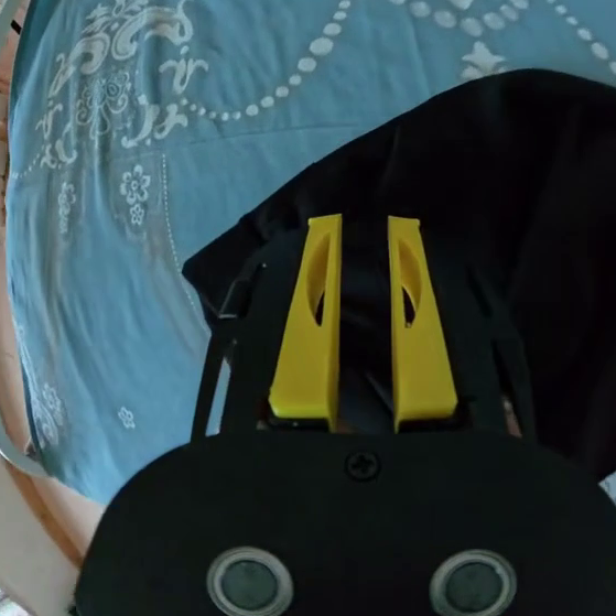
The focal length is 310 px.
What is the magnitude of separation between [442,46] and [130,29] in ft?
1.124

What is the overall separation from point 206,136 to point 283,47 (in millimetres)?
101

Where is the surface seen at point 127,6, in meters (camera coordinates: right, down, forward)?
(-0.248, -0.334, 0.222)

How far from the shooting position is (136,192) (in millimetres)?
256

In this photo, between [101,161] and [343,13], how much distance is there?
0.905ft

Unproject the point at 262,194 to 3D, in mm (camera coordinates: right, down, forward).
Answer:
(-37, -86, 228)

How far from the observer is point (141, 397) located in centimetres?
29.7

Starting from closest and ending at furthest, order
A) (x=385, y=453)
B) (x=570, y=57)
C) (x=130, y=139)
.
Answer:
1. (x=385, y=453)
2. (x=570, y=57)
3. (x=130, y=139)

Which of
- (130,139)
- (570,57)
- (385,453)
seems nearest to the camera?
(385,453)

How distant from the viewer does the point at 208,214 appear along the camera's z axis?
242mm

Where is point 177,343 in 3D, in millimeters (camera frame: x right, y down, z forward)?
(-117, 35, 273)

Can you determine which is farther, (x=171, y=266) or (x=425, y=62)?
(x=171, y=266)

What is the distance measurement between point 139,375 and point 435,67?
0.387 meters

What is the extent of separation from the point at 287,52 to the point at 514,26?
0.674 feet

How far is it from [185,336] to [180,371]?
36mm

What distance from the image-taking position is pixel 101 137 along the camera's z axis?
25.6cm

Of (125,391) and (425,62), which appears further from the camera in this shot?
(125,391)

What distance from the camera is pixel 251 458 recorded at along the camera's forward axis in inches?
2.32

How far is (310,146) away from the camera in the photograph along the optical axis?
212 mm

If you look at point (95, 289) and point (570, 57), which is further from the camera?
point (95, 289)

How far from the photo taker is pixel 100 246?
277mm

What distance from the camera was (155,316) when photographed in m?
0.274

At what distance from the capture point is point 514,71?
0.159 meters
